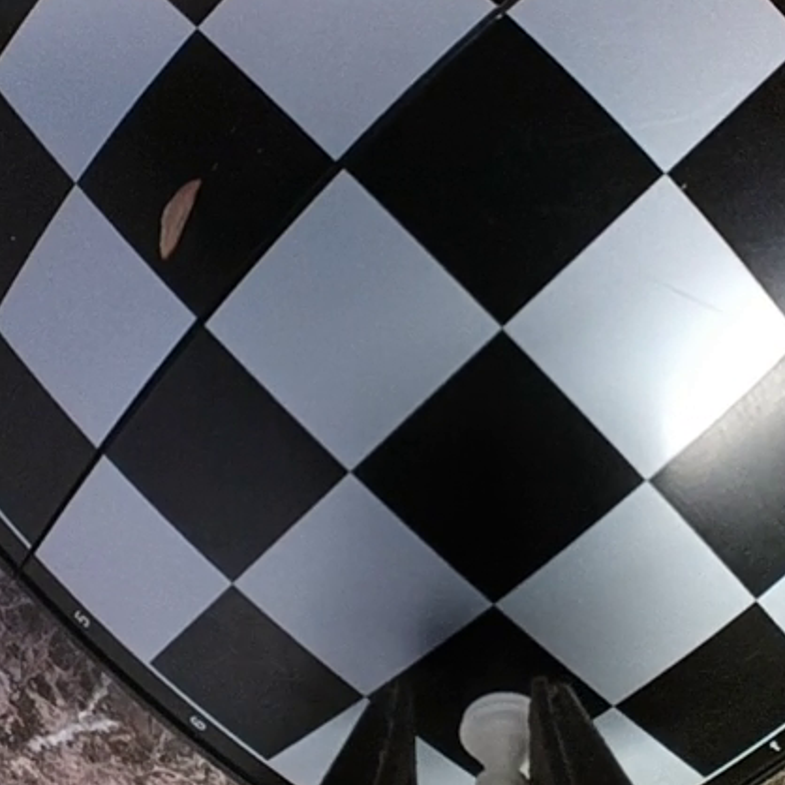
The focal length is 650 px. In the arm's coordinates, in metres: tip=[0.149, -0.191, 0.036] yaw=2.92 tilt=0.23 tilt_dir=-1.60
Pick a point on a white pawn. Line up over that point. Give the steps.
White pawn: at (496, 718)
Where the gripper would land: (474, 676)
Offset right in the image: about 0.003 m
Offset up in the image: about -0.005 m
Image right, in the arm's axes = (cos(yaw), sin(yaw)) = (cos(2.92), sin(2.92)) = (-0.976, 0.220)
Image up, in the arm's axes = (-sin(yaw), cos(yaw)) = (-0.220, -0.976)
Move = offset right * image right + offset up * image up = 0.003 * (-0.976, 0.220) + (-0.005) * (-0.220, -0.976) = (-0.002, 0.006) m
Goal = tip + move = (0.149, -0.191) + (-0.002, 0.006) = (0.147, -0.185) m
Distance to move = sqrt((-0.002)^2 + 0.006^2) = 0.006 m
Lined up before moving (within 0.02 m)? 0.006 < 0.02, so yes
